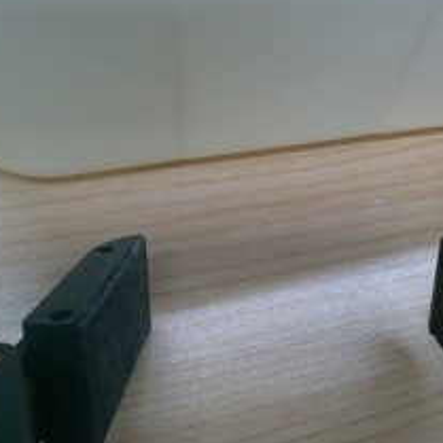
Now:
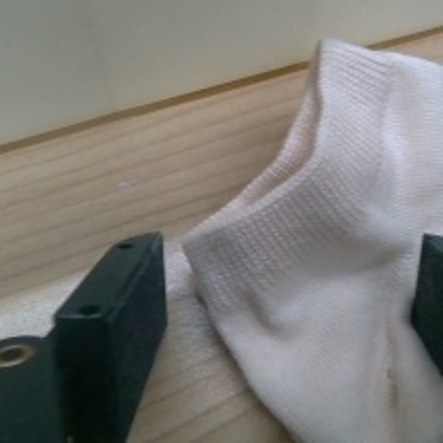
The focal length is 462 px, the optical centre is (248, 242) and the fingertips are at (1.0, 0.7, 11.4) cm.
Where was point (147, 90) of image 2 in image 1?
[408, 118]
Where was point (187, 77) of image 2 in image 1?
out of view
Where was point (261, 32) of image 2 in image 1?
out of view
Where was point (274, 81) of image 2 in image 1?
out of view
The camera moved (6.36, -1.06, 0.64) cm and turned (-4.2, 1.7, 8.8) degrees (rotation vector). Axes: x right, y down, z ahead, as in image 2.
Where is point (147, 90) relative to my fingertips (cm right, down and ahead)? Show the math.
Same point in image 1: (408, 118)
Lens distortion: small
With the camera's turn undone = (408, 118) rotated by (4.2, -1.7, -8.8) degrees = (373, 60)
Disparity in x = 373 - 147 = 226 px
Pixels from centre = 373 - 248 = 125 px
Depth = (focal length · move right - pixels from centre · move ahead) / disparity = (462 · 6.36 - 125 · 0.64) / 226 = (2938.32 - 80) / 226 = 2858.32 / 226 = 12.6 cm
Right of the camera = (x - centre x) · depth / focal length = (147 - 248) · 12.6 / 462 = -2.8 cm
Down from the camera = (y - centre y) · depth / focal length = (90 - 242) · 12.6 / 462 = -4.1 cm
Offset = (right, down, depth) - fingertips = (-2.8, -4.1, 12.6) - (1.0, 0.7, 11.4) = (-3.8, -4.8, 1.2) cm
Between the fingers? no
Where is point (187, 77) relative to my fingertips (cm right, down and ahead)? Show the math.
Same point in image 1: out of view, so can't triangulate
Estimated depth ≈ 12.8 cm
Right of the camera = (x - centre x) · depth / focal length = (187 - 248) · 12.8 / 462 = -1.7 cm
Down from the camera = (y - centre y) · depth / focal length = (77 - 242) · 12.8 / 462 = -4.6 cm
Offset = (right, down, depth) - fingertips = (-1.7, -4.6, 12.8) - (1.0, 0.7, 11.4) = (-2.7, -5.3, 1.4) cm
Between the fingers? no
